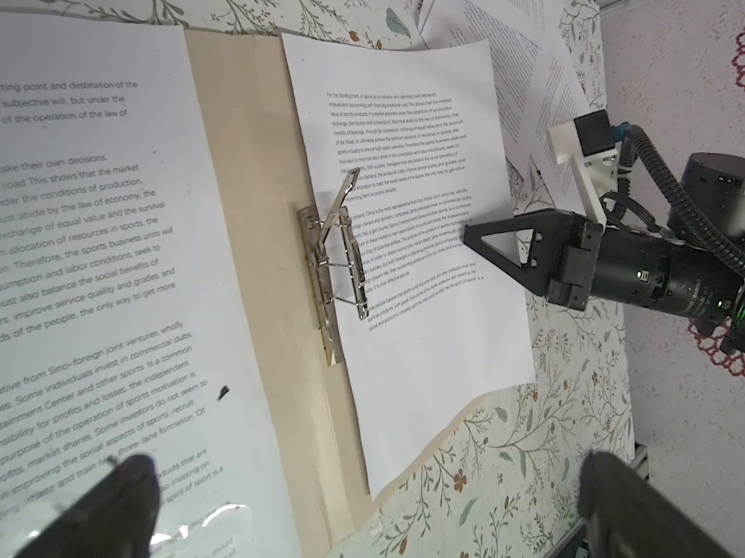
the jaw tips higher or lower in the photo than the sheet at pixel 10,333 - lower
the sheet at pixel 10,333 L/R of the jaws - left
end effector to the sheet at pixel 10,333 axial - 9 centimetres
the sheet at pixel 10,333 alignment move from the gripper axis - left: 15 centimetres, then down: 3 centimetres
